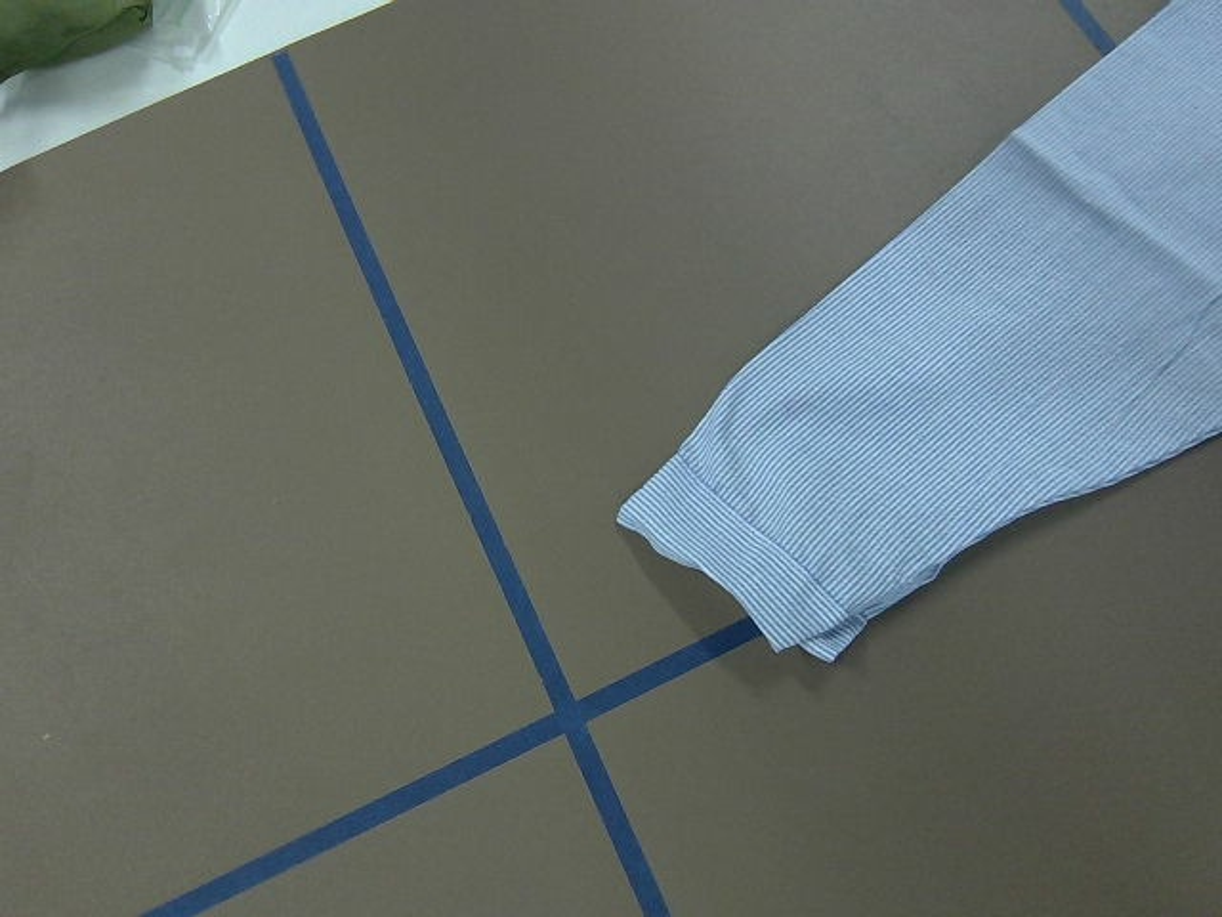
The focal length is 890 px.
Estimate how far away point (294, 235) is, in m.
0.465
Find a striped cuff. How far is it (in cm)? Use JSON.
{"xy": [684, 520], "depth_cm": 40.0}
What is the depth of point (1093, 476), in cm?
40.2
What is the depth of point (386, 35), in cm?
49.8
